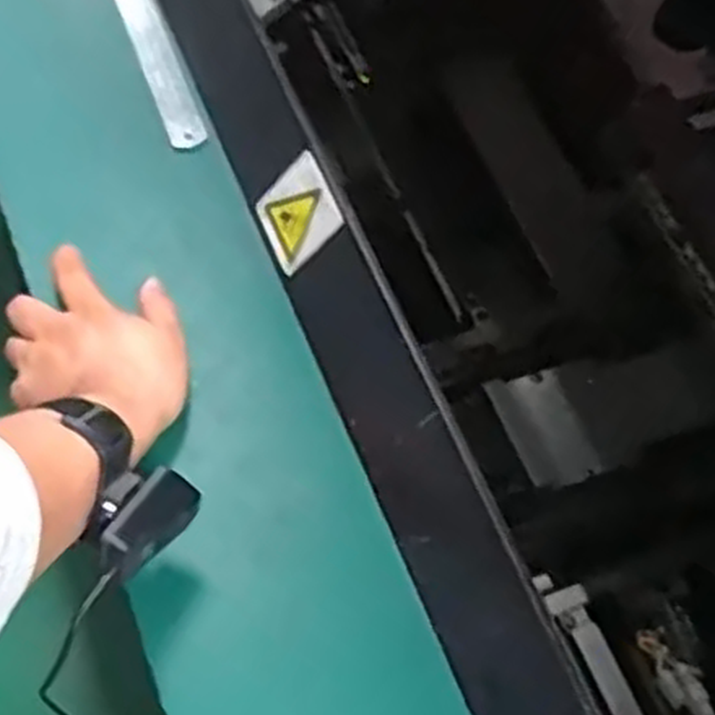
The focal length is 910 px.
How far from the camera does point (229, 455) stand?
0.562 metres

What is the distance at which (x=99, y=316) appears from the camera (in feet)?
1.829

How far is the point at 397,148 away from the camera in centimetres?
105.3

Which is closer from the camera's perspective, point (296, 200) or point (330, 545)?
point (330, 545)

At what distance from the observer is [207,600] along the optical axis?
0.521 metres

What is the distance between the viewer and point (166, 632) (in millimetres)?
508

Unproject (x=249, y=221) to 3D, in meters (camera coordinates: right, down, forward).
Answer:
(-0.076, -0.090, 0.652)

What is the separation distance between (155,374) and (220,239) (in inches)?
5.46

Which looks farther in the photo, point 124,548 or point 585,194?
point 585,194

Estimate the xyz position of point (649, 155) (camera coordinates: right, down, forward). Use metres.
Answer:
(0.252, -0.169, 0.885)

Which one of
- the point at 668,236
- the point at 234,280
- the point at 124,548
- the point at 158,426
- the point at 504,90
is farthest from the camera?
the point at 504,90

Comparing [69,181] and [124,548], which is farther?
[69,181]

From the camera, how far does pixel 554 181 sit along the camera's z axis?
0.947 metres

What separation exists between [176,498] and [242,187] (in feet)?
0.880

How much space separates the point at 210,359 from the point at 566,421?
1.123 feet

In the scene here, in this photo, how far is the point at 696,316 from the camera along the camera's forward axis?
82.9 cm

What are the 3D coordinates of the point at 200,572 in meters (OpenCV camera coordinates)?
(-0.094, 0.129, 0.528)

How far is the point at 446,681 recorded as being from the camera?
502 mm

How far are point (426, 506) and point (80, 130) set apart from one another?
1.203 ft

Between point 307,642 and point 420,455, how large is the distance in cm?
12.8

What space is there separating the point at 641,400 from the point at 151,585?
0.462 metres

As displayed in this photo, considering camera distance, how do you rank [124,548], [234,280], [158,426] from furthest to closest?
[234,280], [158,426], [124,548]

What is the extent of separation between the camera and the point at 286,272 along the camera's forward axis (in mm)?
627
